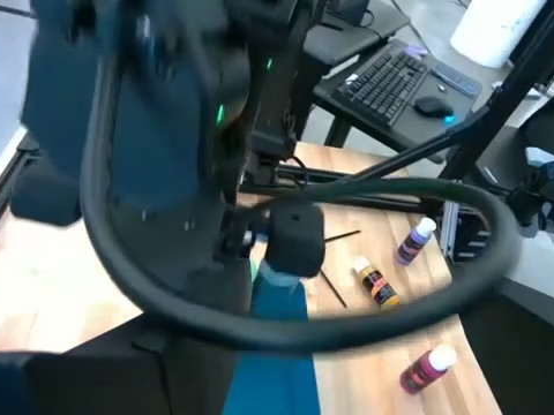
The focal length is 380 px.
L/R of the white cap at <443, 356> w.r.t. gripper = right
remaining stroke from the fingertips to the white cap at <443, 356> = 10.9 inches
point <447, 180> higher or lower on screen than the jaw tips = higher
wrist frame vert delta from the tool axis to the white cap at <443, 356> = 10.8 inches down
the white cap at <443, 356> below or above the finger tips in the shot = below
